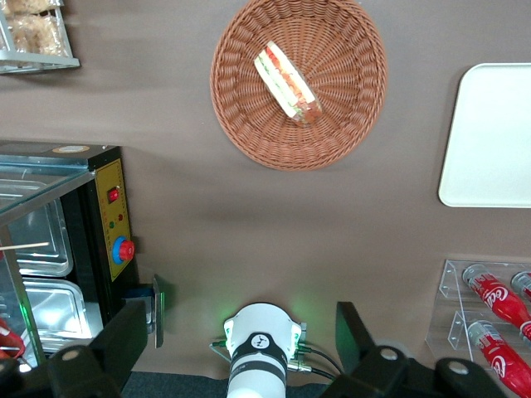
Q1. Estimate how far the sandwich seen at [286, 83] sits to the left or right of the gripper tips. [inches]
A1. 1.7 in right.

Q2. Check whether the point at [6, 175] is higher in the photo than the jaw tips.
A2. Yes.

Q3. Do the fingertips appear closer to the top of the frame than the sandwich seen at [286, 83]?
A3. No.

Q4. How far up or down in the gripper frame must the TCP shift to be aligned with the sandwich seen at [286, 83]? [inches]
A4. 7.1 in up.

